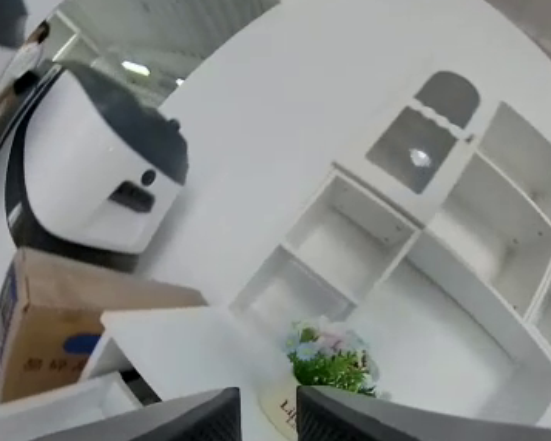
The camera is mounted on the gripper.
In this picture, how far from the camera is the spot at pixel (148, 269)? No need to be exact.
94 cm.
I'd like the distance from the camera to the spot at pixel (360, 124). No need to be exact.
94 cm.
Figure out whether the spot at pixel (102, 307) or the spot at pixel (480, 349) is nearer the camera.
The spot at pixel (102, 307).
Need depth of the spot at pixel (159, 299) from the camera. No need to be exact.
56 cm.
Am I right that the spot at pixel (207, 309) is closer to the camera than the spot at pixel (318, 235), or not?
Yes.
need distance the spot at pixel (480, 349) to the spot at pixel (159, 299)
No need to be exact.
107 cm.
